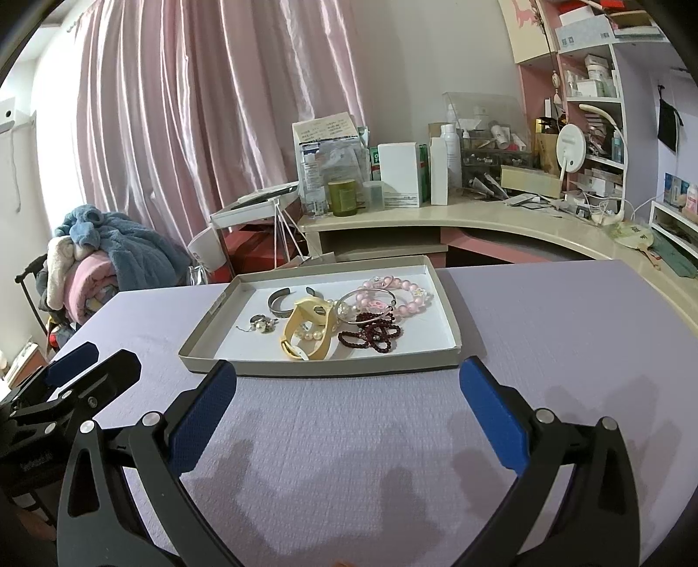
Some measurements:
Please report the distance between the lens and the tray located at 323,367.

I'd estimate 23.2 centimeters.

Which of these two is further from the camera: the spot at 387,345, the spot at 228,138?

The more distant is the spot at 228,138.

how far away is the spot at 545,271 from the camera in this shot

The depth is 33.7 centimeters.

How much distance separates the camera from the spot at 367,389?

22.5 centimeters or so.

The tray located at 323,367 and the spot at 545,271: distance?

I'd say 35.8 centimeters.

